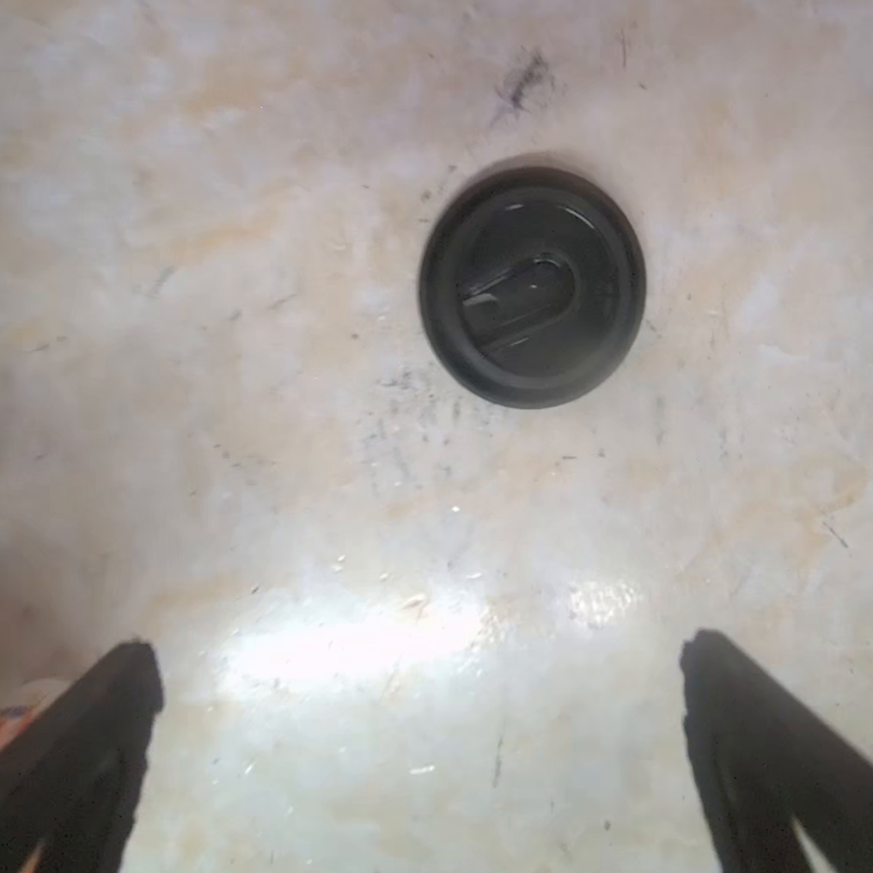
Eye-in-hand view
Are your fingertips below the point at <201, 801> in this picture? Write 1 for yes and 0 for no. 0
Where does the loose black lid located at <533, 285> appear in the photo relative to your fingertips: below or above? above
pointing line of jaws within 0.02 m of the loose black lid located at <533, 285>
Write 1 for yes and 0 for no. 0
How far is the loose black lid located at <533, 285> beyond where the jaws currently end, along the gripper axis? 0.147 m
